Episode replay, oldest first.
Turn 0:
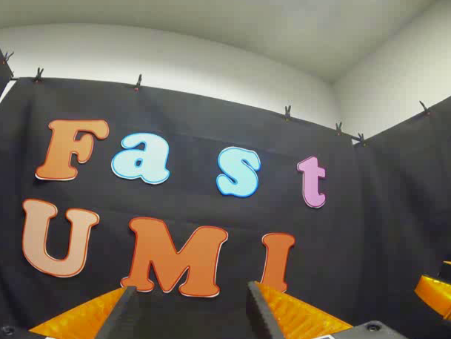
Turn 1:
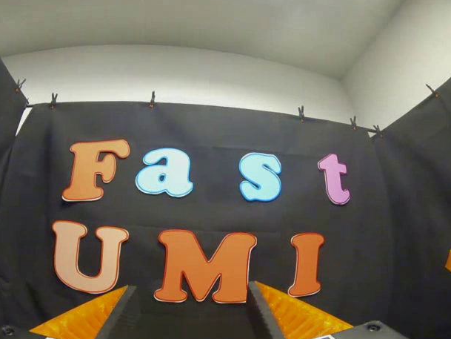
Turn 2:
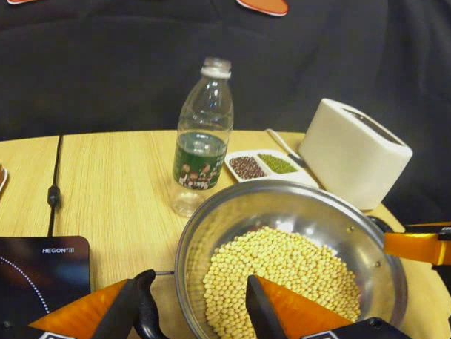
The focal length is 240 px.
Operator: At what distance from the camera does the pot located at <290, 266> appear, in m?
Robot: 0.27
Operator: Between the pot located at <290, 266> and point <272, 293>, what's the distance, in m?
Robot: 0.16
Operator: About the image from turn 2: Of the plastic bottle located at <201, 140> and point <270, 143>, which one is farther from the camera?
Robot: point <270, 143>
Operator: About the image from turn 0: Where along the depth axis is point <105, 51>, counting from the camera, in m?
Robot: 2.27
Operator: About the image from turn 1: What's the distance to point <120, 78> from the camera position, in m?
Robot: 2.48
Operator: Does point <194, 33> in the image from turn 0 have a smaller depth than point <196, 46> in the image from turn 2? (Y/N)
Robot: N.
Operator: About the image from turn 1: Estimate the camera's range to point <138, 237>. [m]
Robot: 0.81
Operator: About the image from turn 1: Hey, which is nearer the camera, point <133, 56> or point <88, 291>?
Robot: point <88, 291>
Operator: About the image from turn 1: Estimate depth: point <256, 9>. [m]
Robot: 2.14
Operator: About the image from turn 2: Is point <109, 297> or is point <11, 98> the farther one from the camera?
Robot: point <11, 98>
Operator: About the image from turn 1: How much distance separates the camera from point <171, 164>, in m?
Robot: 1.03
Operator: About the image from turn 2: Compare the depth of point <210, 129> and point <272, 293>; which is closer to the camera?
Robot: point <272, 293>
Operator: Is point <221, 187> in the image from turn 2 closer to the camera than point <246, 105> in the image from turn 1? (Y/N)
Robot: Y.
